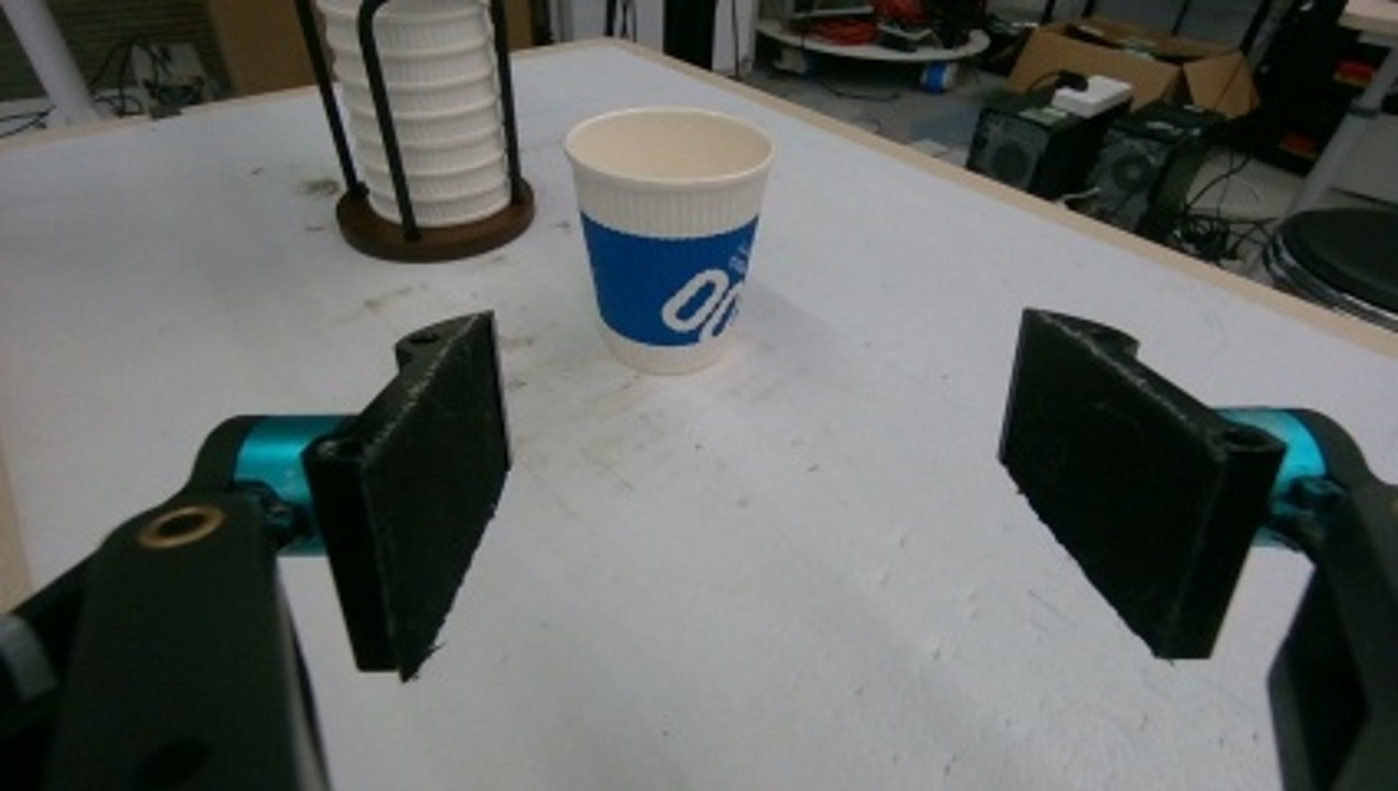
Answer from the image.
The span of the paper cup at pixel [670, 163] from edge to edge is 0.064 metres.
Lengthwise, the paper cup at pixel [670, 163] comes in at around 0.111 metres.
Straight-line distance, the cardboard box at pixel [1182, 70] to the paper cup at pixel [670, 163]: 2.412 metres.
